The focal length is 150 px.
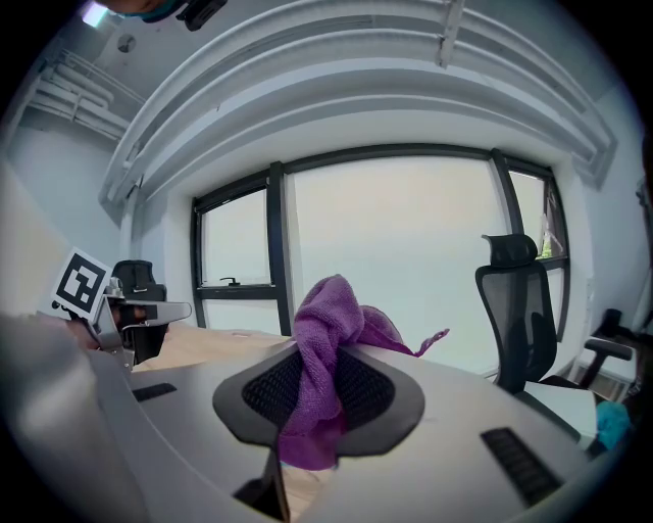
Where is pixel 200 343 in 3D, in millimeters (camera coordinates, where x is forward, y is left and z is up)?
(520, 541, -334)

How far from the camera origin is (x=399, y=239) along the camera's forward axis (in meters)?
0.866

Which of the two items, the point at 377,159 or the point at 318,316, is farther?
the point at 377,159

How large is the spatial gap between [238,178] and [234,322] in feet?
3.790

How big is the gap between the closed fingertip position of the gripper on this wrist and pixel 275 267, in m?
0.879

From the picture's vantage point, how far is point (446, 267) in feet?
2.624

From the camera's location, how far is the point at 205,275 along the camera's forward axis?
1199mm

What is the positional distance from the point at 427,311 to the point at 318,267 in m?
0.736

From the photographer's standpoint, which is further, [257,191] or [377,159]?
[257,191]

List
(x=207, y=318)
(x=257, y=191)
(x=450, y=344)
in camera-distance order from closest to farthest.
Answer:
(x=450, y=344)
(x=257, y=191)
(x=207, y=318)

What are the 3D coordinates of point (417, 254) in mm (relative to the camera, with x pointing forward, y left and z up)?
(842, -556, 72)

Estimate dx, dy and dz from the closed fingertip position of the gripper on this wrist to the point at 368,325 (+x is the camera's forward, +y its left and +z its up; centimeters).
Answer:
(0.2, -3.9, 1.0)

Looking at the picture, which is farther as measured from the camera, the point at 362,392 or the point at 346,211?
the point at 346,211

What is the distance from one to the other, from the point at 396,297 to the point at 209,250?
1.533 meters

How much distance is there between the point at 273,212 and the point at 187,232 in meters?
0.933

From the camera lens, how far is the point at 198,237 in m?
1.168

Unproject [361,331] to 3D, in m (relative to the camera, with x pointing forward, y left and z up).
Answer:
(0.099, -0.025, -0.044)

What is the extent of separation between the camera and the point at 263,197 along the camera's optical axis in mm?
1035

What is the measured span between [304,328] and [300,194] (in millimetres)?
1073

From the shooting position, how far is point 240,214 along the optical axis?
1.095 metres

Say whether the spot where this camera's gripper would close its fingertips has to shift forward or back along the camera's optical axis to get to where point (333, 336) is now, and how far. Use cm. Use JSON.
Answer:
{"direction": "back", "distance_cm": 1.9}

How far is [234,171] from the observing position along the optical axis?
934 mm

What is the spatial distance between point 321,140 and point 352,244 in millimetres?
669

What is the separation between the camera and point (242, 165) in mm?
897

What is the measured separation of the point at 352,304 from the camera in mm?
98

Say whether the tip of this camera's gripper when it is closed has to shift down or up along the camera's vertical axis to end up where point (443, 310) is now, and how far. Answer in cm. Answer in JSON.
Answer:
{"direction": "down", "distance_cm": 21.6}

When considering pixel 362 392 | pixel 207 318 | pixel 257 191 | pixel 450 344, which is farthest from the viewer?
pixel 207 318
